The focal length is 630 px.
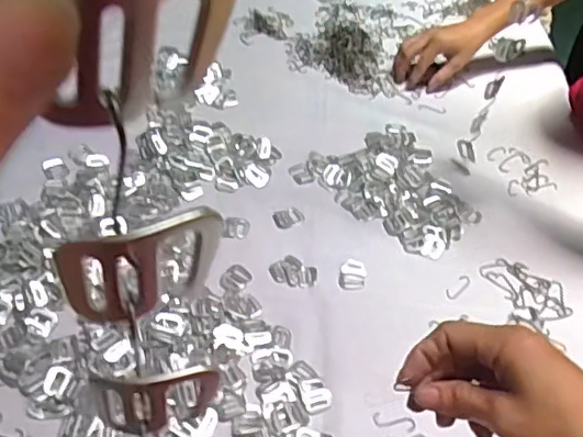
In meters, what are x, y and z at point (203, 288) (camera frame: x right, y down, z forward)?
(-0.090, 0.072, 0.647)

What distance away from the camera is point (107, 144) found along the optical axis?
801 mm

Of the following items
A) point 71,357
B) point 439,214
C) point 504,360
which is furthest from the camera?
point 439,214

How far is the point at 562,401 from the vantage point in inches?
11.96

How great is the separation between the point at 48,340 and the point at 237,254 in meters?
0.211

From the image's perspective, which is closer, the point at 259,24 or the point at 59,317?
the point at 59,317

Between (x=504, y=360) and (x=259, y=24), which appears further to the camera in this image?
(x=259, y=24)

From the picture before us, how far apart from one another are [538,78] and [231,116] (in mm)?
477

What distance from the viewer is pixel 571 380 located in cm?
31.1

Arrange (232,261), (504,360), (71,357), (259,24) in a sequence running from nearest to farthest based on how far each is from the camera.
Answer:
(504,360) → (71,357) → (232,261) → (259,24)

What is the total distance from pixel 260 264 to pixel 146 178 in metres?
0.188

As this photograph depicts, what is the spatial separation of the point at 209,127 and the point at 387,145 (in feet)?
0.771

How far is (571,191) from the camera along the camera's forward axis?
0.810m

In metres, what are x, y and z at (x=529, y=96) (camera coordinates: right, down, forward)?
(0.348, -0.179, 0.921)

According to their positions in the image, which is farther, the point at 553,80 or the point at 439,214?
the point at 553,80

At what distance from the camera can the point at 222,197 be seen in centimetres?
75.4

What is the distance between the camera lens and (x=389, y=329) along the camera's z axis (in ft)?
2.108

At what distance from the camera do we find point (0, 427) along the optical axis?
0.534 meters

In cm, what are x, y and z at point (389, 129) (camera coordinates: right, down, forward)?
(13.4, -12.3, 86.7)

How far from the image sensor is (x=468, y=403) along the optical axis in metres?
0.343

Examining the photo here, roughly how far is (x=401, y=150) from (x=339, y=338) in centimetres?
30.7

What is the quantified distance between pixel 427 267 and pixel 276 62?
1.441 ft

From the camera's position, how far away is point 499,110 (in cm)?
89.1
